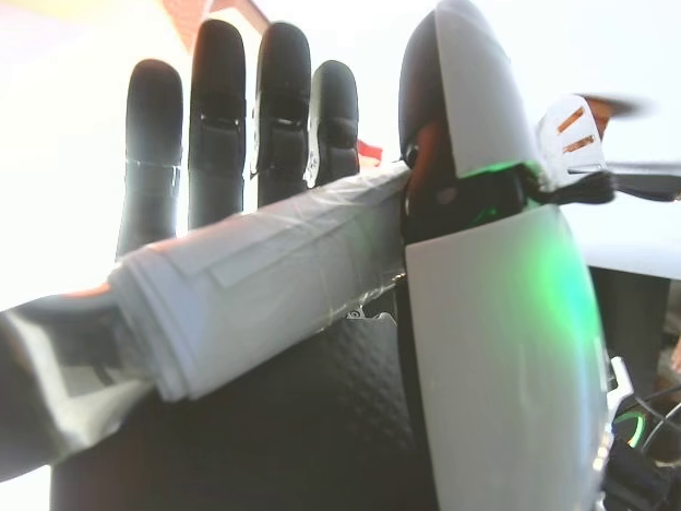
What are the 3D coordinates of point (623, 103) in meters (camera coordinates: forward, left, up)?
(0.250, -0.209, 0.113)

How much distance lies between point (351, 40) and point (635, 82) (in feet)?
0.678

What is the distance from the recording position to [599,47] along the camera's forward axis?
213 mm

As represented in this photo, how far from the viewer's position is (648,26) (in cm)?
18.8

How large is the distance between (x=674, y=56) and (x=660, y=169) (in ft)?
0.490

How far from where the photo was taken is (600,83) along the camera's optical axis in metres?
0.240

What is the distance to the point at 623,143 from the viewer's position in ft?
0.956

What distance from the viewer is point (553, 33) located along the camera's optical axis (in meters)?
0.214

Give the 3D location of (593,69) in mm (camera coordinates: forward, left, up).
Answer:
(231, -170, 126)

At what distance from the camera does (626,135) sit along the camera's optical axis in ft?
0.923

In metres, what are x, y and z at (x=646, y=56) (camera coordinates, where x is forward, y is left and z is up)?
(0.207, -0.188, 0.123)

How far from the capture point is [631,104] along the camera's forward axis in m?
0.248

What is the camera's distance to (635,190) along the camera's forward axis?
332mm

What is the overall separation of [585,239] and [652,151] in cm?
27.6

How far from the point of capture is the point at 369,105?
14.55 inches

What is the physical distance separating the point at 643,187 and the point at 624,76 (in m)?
0.153

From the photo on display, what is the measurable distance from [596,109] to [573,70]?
0.050 metres

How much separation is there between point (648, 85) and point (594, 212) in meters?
0.244
